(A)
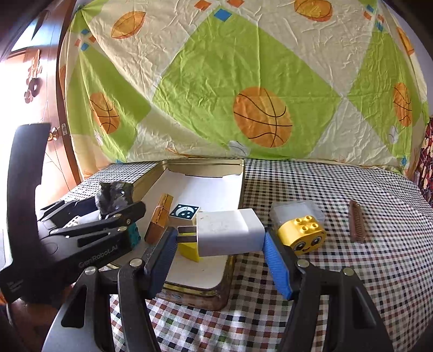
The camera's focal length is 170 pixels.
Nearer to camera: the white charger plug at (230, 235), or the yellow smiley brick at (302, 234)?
the white charger plug

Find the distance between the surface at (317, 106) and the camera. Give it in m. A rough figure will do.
0.34 metres

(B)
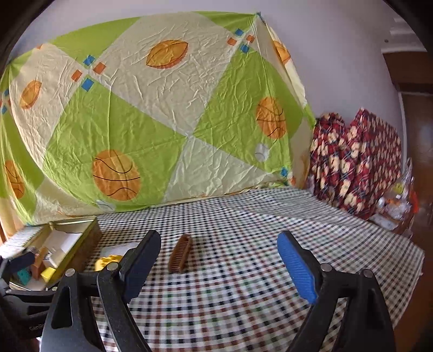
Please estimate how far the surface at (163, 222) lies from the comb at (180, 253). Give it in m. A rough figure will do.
0.17 metres

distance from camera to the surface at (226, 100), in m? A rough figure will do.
0.49 metres

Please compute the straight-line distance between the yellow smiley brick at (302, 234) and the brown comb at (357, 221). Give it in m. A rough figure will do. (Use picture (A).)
0.14 metres

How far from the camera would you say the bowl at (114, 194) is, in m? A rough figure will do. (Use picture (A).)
0.16 metres

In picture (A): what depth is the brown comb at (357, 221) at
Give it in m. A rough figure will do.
0.20 metres

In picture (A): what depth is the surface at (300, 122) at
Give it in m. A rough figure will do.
0.37 metres

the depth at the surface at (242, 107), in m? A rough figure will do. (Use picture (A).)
0.38 metres

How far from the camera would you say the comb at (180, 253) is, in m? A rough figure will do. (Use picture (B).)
0.27 metres

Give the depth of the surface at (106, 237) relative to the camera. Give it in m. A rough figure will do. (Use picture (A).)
0.09 metres

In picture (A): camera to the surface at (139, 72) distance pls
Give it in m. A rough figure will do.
0.36 metres

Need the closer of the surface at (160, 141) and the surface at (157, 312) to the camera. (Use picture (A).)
the surface at (157, 312)

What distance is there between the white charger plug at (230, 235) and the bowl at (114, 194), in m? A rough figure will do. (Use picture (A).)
0.14 metres

